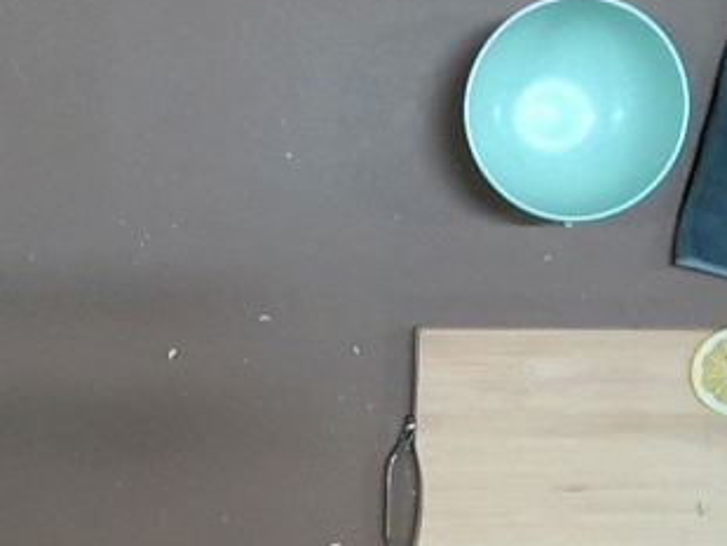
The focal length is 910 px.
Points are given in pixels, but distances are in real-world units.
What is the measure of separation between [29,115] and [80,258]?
99mm

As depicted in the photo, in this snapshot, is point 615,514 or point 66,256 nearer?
point 66,256

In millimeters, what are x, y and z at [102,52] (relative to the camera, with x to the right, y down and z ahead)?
(-169, -143, 573)

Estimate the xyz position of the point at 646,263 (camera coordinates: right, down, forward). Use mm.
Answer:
(185, -6, 619)

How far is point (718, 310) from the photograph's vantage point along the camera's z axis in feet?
2.06

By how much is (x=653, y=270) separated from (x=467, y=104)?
0.18 m

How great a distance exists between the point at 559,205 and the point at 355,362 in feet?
0.54

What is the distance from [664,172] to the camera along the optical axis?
564mm

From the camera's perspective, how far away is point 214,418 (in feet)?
1.98

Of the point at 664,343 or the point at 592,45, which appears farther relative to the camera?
the point at 664,343

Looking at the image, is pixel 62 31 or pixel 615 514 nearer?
pixel 62 31

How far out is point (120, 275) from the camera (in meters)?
0.59

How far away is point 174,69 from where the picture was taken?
57.8cm

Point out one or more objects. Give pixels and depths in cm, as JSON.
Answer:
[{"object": "cutting board", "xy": [568, 512], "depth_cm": 61.9}]

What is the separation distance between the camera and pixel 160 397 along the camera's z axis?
0.60 m

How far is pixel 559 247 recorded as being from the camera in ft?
2.01

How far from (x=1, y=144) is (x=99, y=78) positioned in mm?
78

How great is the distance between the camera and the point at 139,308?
0.59m
